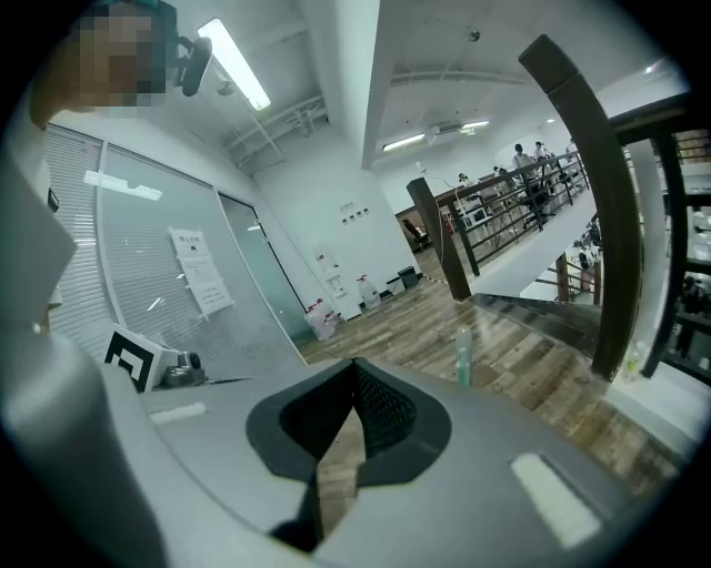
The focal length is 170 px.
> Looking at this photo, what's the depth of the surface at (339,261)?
2782 mm.
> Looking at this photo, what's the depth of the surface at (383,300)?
2813 mm.
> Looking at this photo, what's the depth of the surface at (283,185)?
2619 mm.
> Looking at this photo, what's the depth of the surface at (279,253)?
2596 mm.
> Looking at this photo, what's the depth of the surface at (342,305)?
2666 mm.
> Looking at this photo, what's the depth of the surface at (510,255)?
1593 mm.
